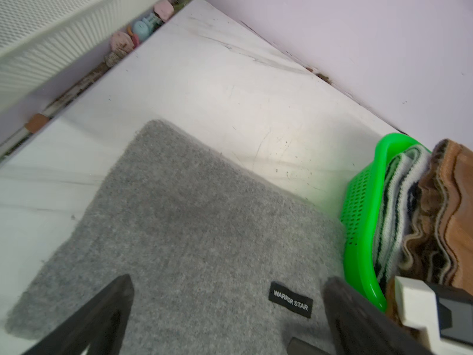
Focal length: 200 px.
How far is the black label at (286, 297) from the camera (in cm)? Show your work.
True size: about 5.3 cm
Opposite edges: (269, 290), (311, 309)
Size in the image = sqrt((311 - 269)^2 + (309 - 290)^2) = 46 px
Distance from the camera = focal length * true size / size in the image = 200 * 5.3 / 46 = 23.0 cm
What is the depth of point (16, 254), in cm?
19.1
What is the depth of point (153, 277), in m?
0.199
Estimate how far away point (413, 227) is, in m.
0.243
